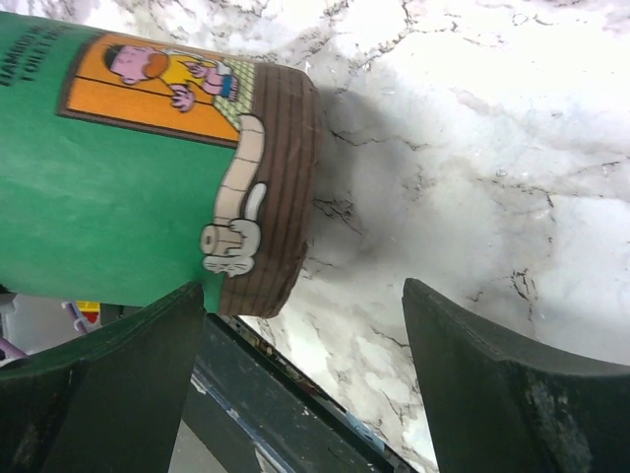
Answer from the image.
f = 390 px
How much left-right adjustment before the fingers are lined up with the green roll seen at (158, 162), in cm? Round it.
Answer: 5 cm left.
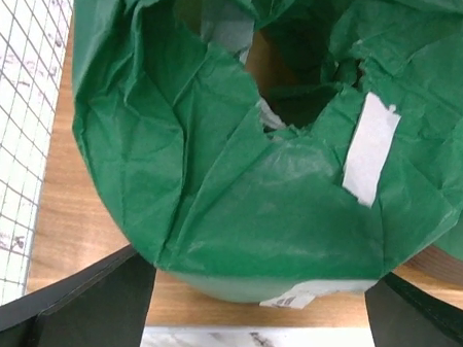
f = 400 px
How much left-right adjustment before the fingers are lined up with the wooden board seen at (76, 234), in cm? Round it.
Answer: 9 cm left.
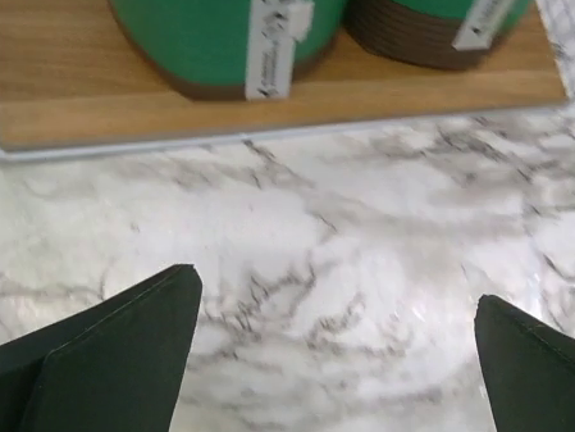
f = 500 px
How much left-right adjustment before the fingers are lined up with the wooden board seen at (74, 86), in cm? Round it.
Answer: 12 cm left.
